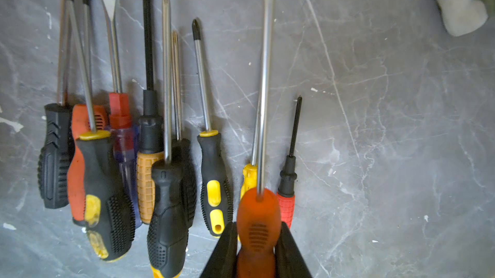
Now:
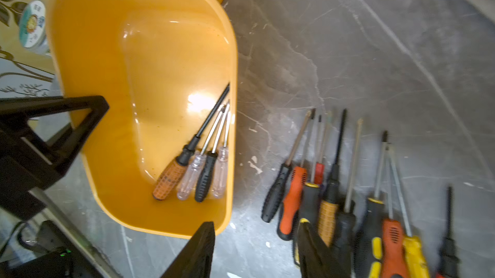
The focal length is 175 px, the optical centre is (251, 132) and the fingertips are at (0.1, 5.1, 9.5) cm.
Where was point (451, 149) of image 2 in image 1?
[299, 45]
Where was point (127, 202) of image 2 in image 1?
out of view
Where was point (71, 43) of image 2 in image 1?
out of view
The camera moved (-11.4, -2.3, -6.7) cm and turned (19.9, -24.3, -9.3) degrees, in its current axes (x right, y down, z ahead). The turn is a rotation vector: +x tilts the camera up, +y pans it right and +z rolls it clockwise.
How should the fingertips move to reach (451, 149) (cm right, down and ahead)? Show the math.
Same point in image 1: (299, 45)
Lens distortion: small
With the camera's turn undone = (299, 45) rotated by (-19.9, 24.3, 9.3) degrees = (396, 117)
Shift in x = 396 − 451 = -55 px
Pixels from centre = 396 − 251 = 145 px
Depth = (focal length × move right − pixels from centre × move ahead) / shift = (175 × (-11.4) − 145 × (-6.7)) / (-55) = (-1995 − (-971.5)) / (-55) = -1023.5 / (-55) = 18.6 cm
Right of the camera = (x − centre x) × depth / focal length = (451 − 251) × 18.6 / 175 = 21.3 cm
Down from the camera = (y − centre y) × depth / focal length = (149 − 132) × 18.6 / 175 = 1.8 cm
Offset = (right, down, depth) − fingertips = (21.3, 1.8, 18.6) − (0.1, 5.1, 9.5) = (21.2, -3.3, 9.1) cm
Is that point where the fingertips would close? no
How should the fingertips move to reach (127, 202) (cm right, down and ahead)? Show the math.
Same point in image 1: out of view, so can't triangulate
Estimated depth ≈ 22.8 cm
Right of the camera ≈ -16.2 cm
Down from the camera ≈ 8.5 cm
Offset = (right, down, depth) − fingertips = (-16.2, 8.5, 22.8) − (0.1, 5.1, 9.5) = (-16.3, 3.4, 13.3) cm
Is that point where the fingertips would close? no
